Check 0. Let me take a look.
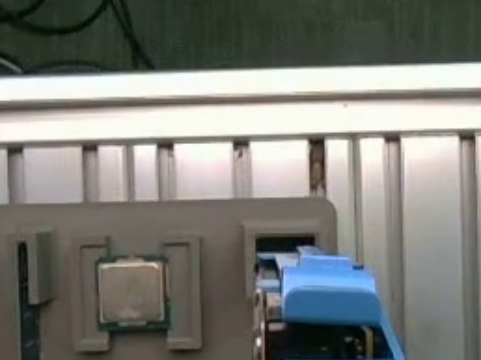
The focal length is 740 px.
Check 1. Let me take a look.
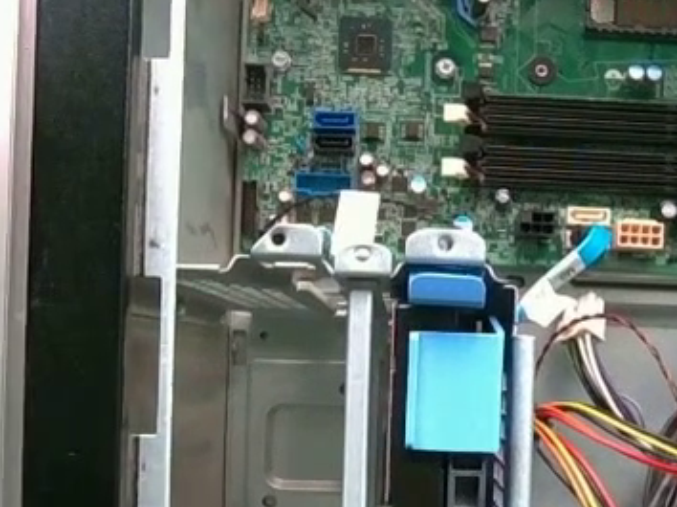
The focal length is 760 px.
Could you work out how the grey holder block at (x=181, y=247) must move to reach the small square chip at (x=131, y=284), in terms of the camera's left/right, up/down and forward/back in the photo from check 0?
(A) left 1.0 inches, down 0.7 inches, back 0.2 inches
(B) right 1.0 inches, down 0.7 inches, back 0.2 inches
A
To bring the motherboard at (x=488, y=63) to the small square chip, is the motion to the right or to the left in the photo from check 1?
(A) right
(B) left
B
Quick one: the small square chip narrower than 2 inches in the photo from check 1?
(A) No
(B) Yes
B
